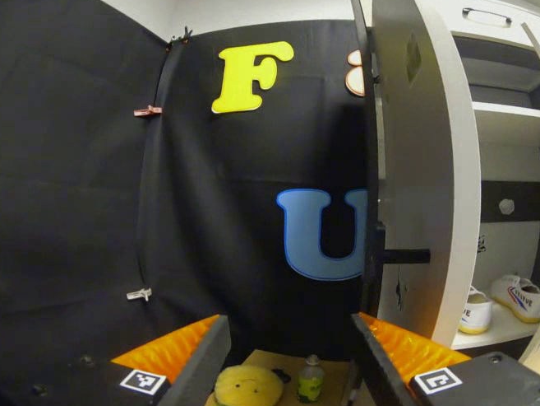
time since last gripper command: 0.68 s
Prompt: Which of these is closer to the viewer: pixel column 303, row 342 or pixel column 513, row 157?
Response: Going with pixel column 513, row 157.

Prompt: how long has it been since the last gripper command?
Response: it's been 0.68 s since the last gripper command.

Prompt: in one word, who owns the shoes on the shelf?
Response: unknown

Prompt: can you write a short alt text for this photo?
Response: a gripper with orange fingers faces a black cloth backdrop with big colorful letters, next to a cabinet.

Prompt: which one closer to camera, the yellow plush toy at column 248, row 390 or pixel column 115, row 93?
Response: The yellow plush toy at column 248, row 390 is nearer the lens.

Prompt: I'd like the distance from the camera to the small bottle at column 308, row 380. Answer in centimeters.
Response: It's roughly 54.3 centimetres from the lens.

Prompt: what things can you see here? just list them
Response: letters, black cloth, clips, yellow toy, small bottle, shoes, cabinet, gripper fingers

